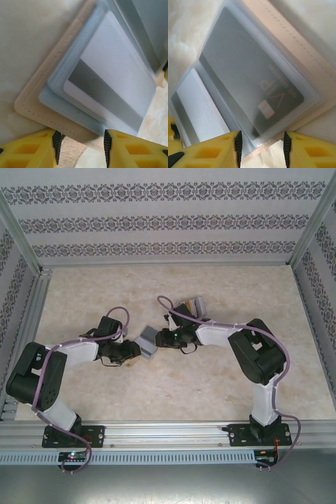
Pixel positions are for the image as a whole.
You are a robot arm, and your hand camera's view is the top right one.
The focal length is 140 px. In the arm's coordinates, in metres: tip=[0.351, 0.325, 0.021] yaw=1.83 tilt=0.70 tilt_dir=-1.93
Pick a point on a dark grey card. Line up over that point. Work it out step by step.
Dark grey card: pixel (252, 80)
Spot straight below the gripper: (263, 137)
Offset right in the image: about -0.011 m
Offset up in the image: about 0.038 m
Image right, in the arm's axes = (cos(yaw), sin(yaw)) = (cos(1.83), sin(1.83)) = (-0.256, 0.967)
Image up, in the arm's axes = (-sin(yaw), cos(yaw)) = (-0.967, -0.256)
Move = offset right * image right + offset up * image up = -0.011 * (-0.256, 0.967) + 0.038 * (-0.967, -0.256) = (-0.034, -0.020) m
New position = tip + move = (0.351, 0.325) + (-0.034, -0.020) = (0.317, 0.305) m
Distance to move = sqrt((-0.034)^2 + (-0.020)^2) = 0.039 m
Lined up to begin with (within 0.02 m)? 0.039 >= 0.02, so no
